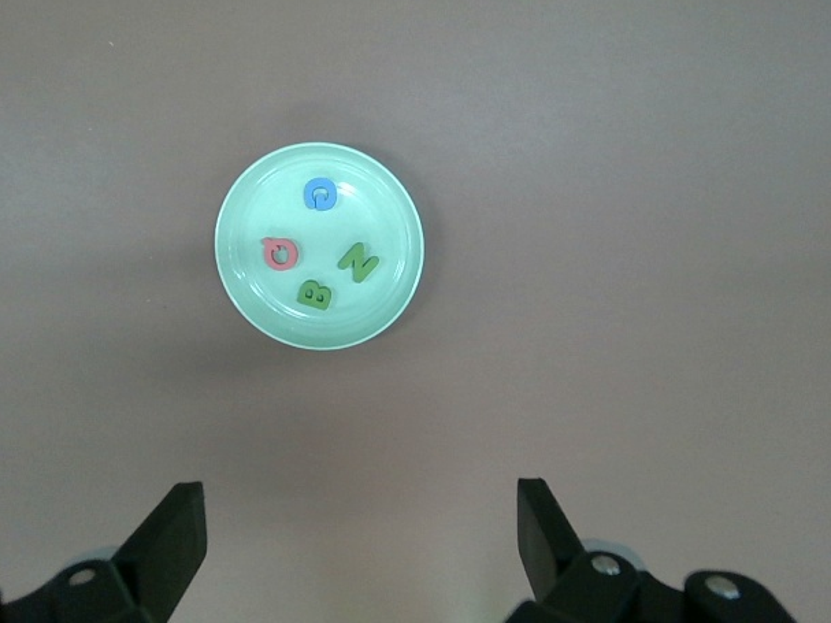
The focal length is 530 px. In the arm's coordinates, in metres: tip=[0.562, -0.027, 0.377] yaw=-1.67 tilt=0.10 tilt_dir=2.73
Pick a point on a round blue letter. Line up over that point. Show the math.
Round blue letter: pixel (321, 193)
Going straight down, the gripper lands at: (392, 279)
Error right in the image ≈ -0.069 m
Error up in the image ≈ 0.084 m
Image right, in the arm's axes = (cos(yaw), sin(yaw)) = (cos(-1.67), sin(-1.67)) = (-0.099, -0.995)
Image up, in the arm's axes = (-sin(yaw), cos(yaw)) = (0.995, -0.099)
Move = error right * image right + error up * image up = -0.069 * (-0.099, -0.995) + 0.084 * (0.995, -0.099) = (0.090, 0.060) m
Goal = tip + move = (0.562, -0.027) + (0.090, 0.060) = (0.652, 0.033) m
Length of the move = sqrt(0.090^2 + 0.060^2) = 0.108 m
Lined up before moving (within 0.02 m)? 0.108 >= 0.02, so no
